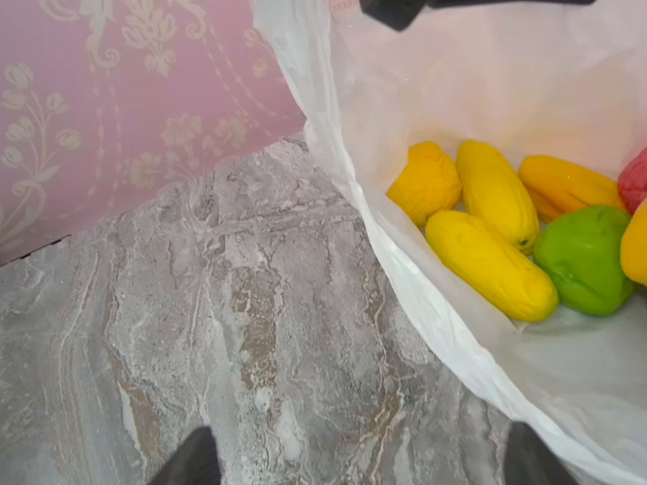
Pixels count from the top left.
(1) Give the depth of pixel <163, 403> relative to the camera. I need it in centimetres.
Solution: 35.3
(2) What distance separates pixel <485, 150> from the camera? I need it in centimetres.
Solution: 41.0
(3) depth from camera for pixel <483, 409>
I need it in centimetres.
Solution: 31.7
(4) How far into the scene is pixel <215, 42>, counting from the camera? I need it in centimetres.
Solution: 54.7
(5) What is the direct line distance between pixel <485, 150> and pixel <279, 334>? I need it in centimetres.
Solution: 23.4
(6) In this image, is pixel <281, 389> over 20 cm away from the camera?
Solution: yes
